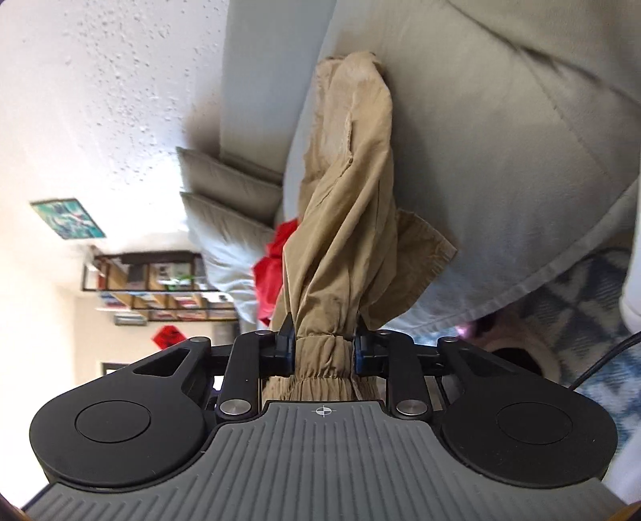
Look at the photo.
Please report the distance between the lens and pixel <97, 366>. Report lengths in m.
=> That's 2.670 metres.
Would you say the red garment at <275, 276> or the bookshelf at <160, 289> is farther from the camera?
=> The bookshelf is deeper.
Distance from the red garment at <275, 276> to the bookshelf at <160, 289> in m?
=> About 2.060 metres.
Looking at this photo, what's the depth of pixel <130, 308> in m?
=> Estimated at 2.480 metres.
